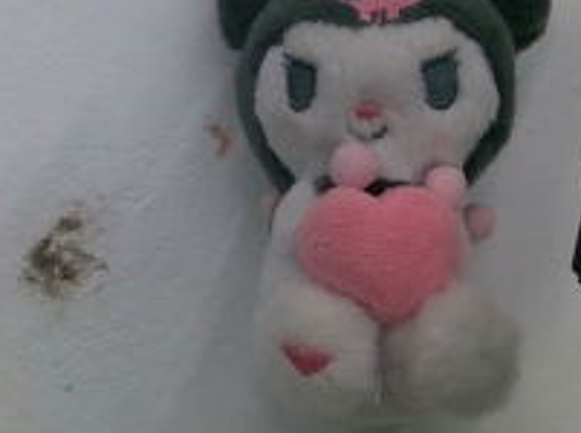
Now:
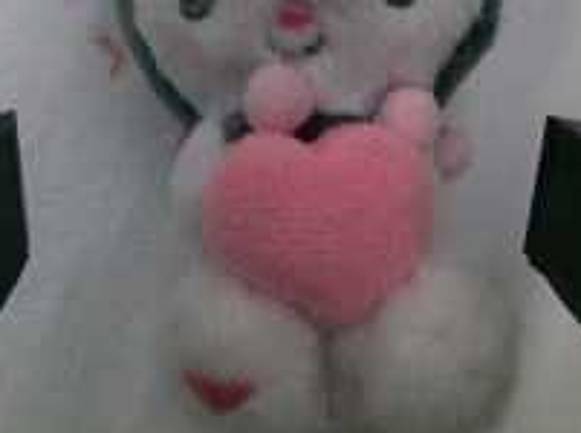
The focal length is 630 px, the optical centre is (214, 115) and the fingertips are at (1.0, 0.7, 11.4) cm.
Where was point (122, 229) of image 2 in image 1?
[220, 272]
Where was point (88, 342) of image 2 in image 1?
[187, 360]
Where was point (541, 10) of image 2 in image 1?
[557, 125]
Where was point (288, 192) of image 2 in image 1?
[360, 223]
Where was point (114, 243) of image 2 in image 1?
[212, 283]
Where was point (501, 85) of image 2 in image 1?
[523, 179]
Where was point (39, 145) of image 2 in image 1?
[160, 204]
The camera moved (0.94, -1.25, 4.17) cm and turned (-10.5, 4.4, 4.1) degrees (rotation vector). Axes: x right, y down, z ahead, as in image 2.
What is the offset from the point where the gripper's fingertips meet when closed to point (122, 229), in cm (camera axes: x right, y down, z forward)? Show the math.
In image 1: (220, 272)
Lens distortion: small
With the camera's turn undone = (220, 272) rotated by (10.5, -4.4, -4.1) degrees = (179, 155)
Parallax in y = 155 - 229 = -74 px
Pixels from centre = 155 - 115 = 40 px
Depth = (focal length * move down - pixels from centre * move ahead) / parallax = (630 * (-1.25) - 40 * 4.17) / (-74) = (-787.5 - 166.8) / (-74) = -954.3 / (-74) = 12.9 cm
Right of the camera = (x - centre x) * depth / focal length = (122 - 214) * 12.9 / 630 = -1.9 cm
Down from the camera = (y - centre y) * depth / focal length = (229 - 115) * 12.9 / 630 = 2.3 cm
Offset = (right, down, depth) - fingertips = (-1.9, 2.3, 12.9) - (1.0, 0.7, 11.4) = (-2.9, 1.6, 1.5) cm
Between the fingers? no
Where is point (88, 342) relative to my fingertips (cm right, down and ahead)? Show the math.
In image 1: (187, 360)
Lens distortion: small
With the camera's turn undone = (187, 360) rotated by (10.5, -4.4, -4.1) degrees = (154, 238)
Parallax in y = 238 - 342 = -104 px
Pixels from centre = 238 - 115 = 123 px
Depth = (focal length * move down - pixels from centre * move ahead) / parallax = (630 * (-1.25) - 123 * 4.17) / (-104) = (-787.5 - 512.91) / (-104) = -1300.41 / (-104) = 12.5 cm
Right of the camera = (x - centre x) * depth / focal length = (88 - 214) * 12.5 / 630 = -2.5 cm
Down from the camera = (y - centre y) * depth / focal length = (342 - 115) * 12.5 / 630 = 4.5 cm
Offset = (right, down, depth) - fingertips = (-2.5, 4.5, 12.5) - (1.0, 0.7, 11.4) = (-3.5, 3.8, 1.1) cm
Between the fingers? no
